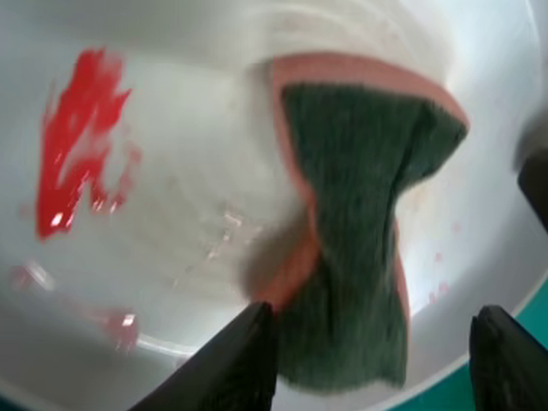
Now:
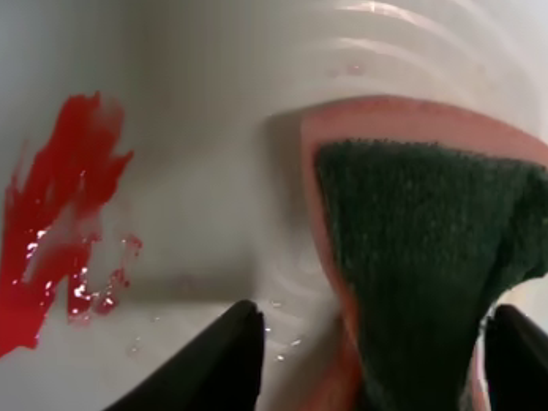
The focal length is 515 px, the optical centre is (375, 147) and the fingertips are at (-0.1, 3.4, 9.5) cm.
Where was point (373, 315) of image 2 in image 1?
[323, 199]
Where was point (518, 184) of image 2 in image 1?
[415, 111]
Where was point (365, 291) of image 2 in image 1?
[317, 184]
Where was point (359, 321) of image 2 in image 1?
[315, 206]
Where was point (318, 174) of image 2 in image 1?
[283, 104]
